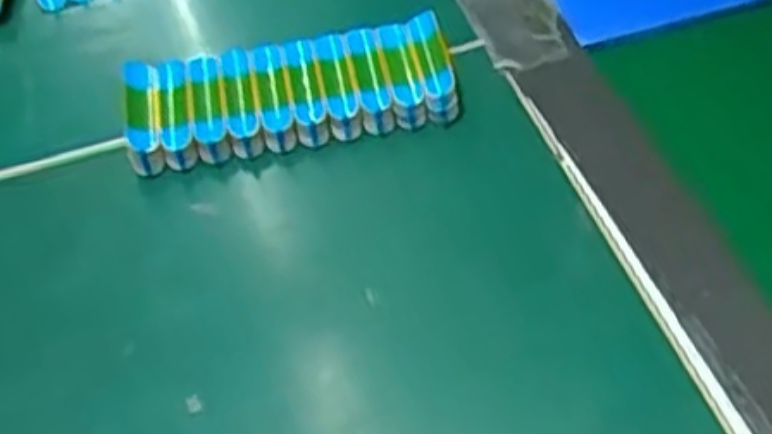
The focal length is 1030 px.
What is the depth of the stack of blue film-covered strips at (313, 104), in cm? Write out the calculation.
Endpoints: (124, 125), (455, 67)
Real span ≈ 16.1 cm
Span in the image = √((455 - 124)² + (125 - 67)²) = 336 px
Depth = focal length · real span / span in the image = 1030 · 16.1 / 336 = 49.4 cm
